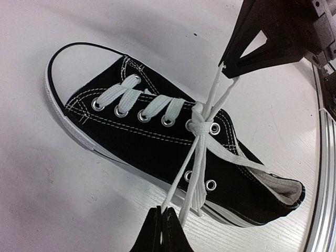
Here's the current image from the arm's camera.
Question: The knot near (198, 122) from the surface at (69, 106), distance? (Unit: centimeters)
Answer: Approximately 9.0 cm.

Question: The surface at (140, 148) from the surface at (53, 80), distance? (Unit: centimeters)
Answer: Approximately 8.5 cm.

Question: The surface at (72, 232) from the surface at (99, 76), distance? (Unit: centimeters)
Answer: Approximately 12.5 cm.

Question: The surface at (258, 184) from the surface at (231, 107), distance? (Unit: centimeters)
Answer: Approximately 10.4 cm.

